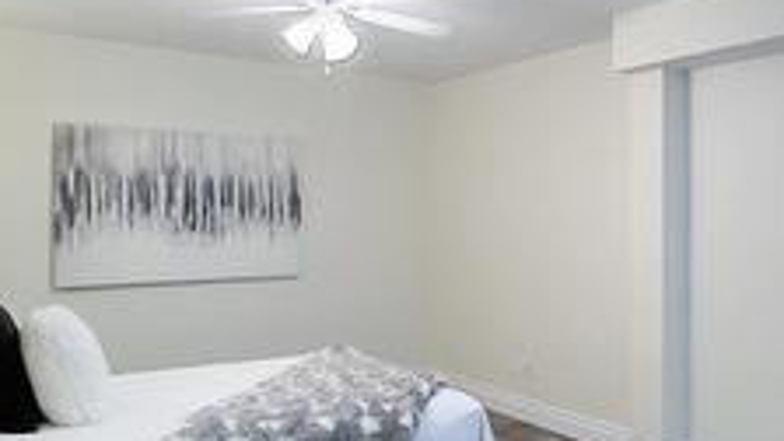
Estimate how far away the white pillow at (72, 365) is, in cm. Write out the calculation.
Endpoints: (48, 305), (85, 425)
Real span ≈ 38.5 cm
Span in the image = √((85 - 48)² + (425 - 305)²) = 126 px
Focal length ≈ 740 px
Depth = focal length × real span / span in the image = 740 × 38.5 / 126 = 226.1 cm
